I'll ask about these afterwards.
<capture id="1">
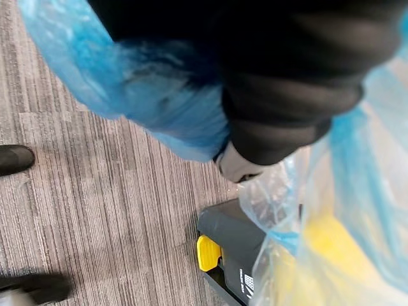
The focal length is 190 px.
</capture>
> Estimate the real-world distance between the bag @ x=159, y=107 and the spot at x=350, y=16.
2.4 inches
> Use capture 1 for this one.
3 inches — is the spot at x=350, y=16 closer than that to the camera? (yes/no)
yes
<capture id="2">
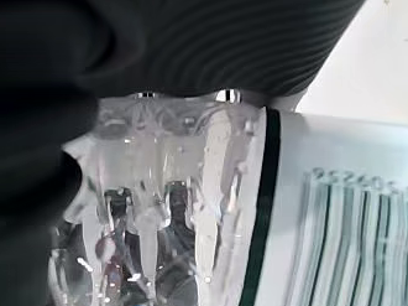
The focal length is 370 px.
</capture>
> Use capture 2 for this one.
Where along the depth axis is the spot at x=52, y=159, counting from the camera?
2.1 inches
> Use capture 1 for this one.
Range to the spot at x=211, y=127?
3.3 inches
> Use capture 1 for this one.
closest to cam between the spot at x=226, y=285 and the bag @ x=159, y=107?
the bag @ x=159, y=107
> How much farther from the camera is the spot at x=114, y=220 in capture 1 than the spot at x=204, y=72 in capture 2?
19.5 inches
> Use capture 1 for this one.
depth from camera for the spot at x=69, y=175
20.2 inches
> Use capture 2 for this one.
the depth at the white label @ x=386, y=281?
2.6 inches
